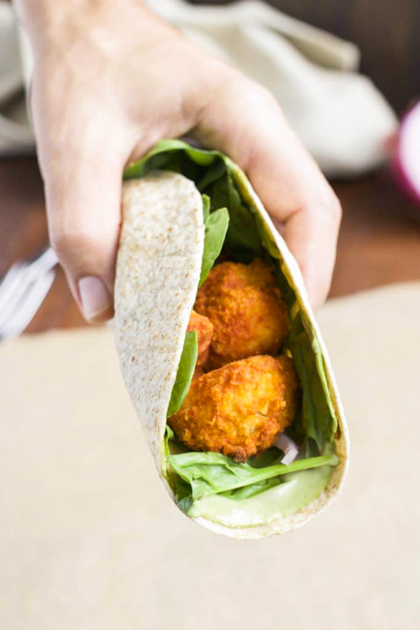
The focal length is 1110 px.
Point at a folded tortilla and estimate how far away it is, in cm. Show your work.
Position in the image: (168, 314)
Edge pixels: (155, 147), (281, 531)
Apparent span = sqrt((281 - 155)**2 + (531 - 147)**2) = 404 px
True span ~ 15.3 cm
Distance = focal length * true span / apparent span = 1110 * 15.3 / 404 = 42.0 cm
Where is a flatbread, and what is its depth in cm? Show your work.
Position in the image: (172, 303)
Edge pixels: (140, 177), (266, 533)
Apparent span = sqrt((266 - 140)**2 + (533 - 177)**2) = 378 px
True span ~ 14.3 cm
Distance = focal length * true span / apparent span = 1110 * 14.3 / 378 = 42.0 cm
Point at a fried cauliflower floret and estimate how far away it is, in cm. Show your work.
Position in the image: (239, 406)
Edge pixels: (177, 436), (296, 378)
Apparent span = sqrt((296 - 177)**2 + (436 - 378)**2) = 132 px
True span ~ 4.9 cm
Distance = focal length * true span / apparent span = 1110 * 4.9 / 132 = 41.2 cm
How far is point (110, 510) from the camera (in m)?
0.588
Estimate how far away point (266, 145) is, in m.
0.484
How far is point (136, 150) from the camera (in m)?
0.496
